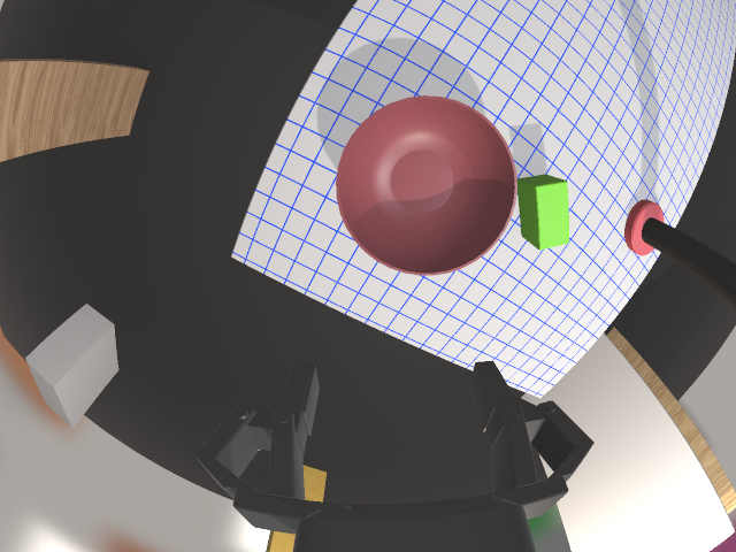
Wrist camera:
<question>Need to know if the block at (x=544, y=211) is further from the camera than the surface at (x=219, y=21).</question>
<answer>no</answer>
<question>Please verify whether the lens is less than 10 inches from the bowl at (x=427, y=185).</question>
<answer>no</answer>
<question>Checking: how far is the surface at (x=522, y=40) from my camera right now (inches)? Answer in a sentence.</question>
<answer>The distance from the camera to the surface at (x=522, y=40) is 9.7 inches.</answer>
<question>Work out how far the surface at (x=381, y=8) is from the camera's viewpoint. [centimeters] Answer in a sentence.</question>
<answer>Along the camera's viewing axis, the surface at (x=381, y=8) is 24.1 centimeters out.</answer>
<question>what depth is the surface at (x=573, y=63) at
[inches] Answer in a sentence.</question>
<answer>Relative to the camera, the surface at (x=573, y=63) sits at a depth of 9.8 inches.</answer>
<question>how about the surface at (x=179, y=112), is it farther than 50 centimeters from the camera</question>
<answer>yes</answer>
